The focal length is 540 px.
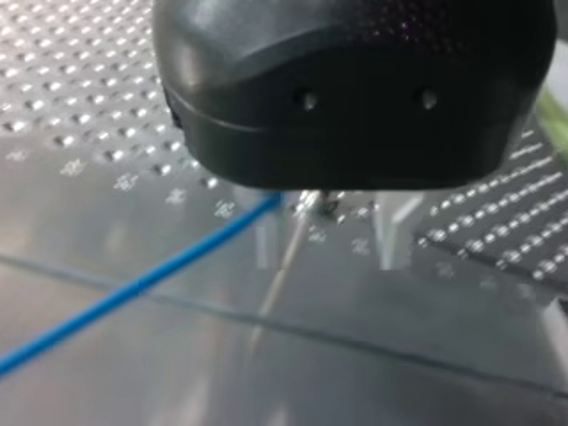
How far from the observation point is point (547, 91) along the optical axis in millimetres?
522

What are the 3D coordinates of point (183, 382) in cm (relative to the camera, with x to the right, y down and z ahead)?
(-2.8, 4.8, 15.1)

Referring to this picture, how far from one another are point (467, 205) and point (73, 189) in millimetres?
196

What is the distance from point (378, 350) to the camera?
183mm

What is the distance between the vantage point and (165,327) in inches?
6.45

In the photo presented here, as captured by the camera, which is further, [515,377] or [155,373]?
[515,377]

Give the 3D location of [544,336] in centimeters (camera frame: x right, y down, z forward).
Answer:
(10.7, 5.1, 21.9)

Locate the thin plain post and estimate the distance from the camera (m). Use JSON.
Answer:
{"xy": [288, 260], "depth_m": 0.206}

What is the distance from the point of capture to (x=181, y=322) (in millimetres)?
167

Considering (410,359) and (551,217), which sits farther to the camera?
(551,217)

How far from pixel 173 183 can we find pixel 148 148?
27 mm

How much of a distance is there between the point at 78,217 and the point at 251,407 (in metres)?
0.091

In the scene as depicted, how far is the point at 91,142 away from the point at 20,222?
0.188ft

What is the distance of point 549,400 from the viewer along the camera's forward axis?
0.190 meters

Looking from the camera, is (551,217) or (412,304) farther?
(551,217)

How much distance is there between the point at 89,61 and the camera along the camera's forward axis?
28.2cm

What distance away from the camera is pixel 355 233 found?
0.769 ft

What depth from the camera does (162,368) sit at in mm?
152

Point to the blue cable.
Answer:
[89,311]
